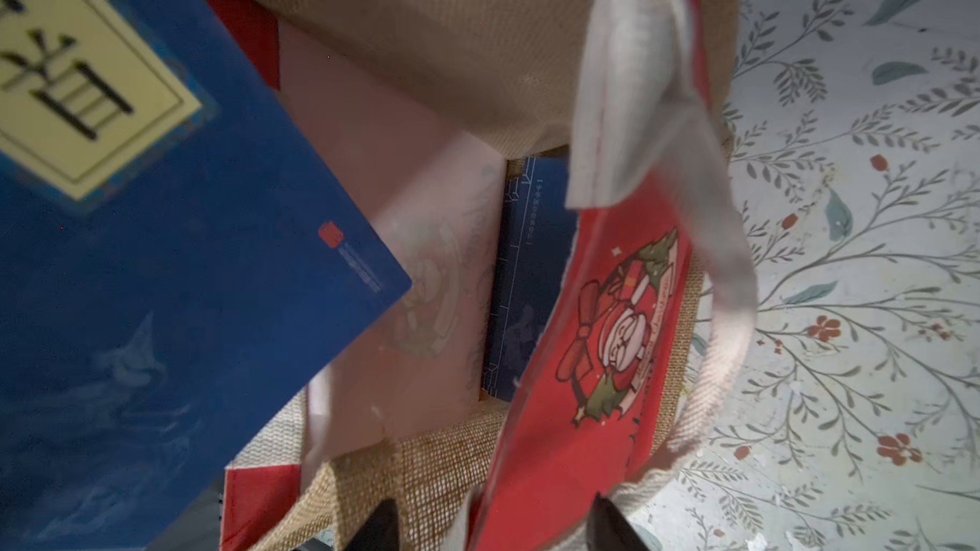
<question>Tapping the blue book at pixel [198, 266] on its left edge sends it which way, away from the centre or toward the centre of the image?</question>
<answer>toward the centre</answer>
<question>Between saying the blue book is on the photo's right and saying it is on the photo's left, which is accurate, the first or the second?</question>
<answer>the second</answer>
